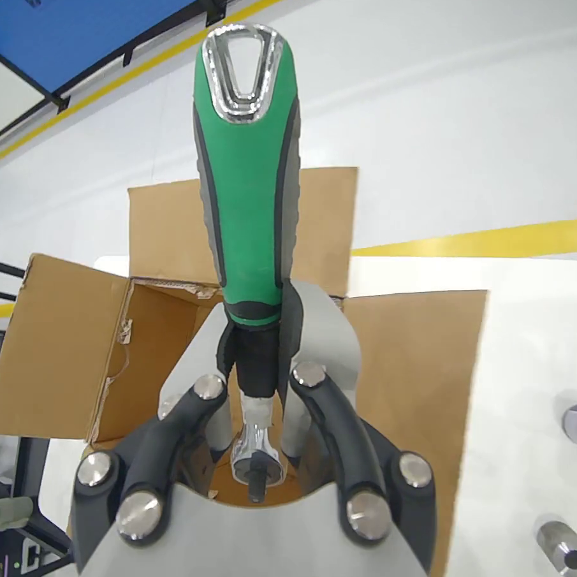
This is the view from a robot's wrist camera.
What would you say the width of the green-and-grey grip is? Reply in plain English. 0.027 m wide.
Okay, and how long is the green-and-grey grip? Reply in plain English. It's about 0.085 m long.
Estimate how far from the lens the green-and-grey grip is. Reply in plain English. Estimated at 0.074 m.
